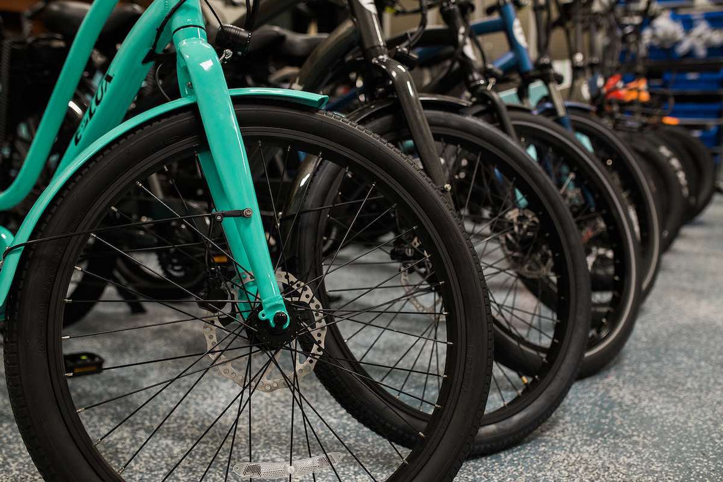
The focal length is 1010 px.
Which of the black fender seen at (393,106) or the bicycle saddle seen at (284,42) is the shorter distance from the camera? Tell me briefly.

That's the black fender.

